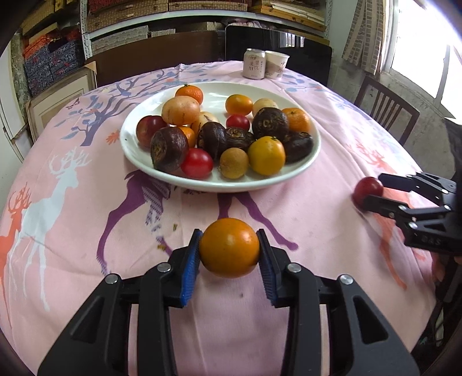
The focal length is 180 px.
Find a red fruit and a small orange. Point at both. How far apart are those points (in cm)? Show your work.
Red fruit: pixel (367, 188), depth ≈ 15.3 cm
Small orange: pixel (229, 246), depth ≈ 9.3 cm
Offset in the image plane ≈ 15.6 cm
Depth offset = 15.3 - 9.3 = 6.0 cm
Straight-line distance = √(offset in the image plane² + depth offset²) = √(15.6² + 6.0²) = 16.7 cm
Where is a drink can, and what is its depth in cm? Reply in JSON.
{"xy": [253, 64], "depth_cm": 39.6}
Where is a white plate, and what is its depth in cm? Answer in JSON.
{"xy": [312, 156], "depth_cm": 16.4}
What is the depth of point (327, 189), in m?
0.18
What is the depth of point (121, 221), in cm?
14.4
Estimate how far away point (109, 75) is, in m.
0.76
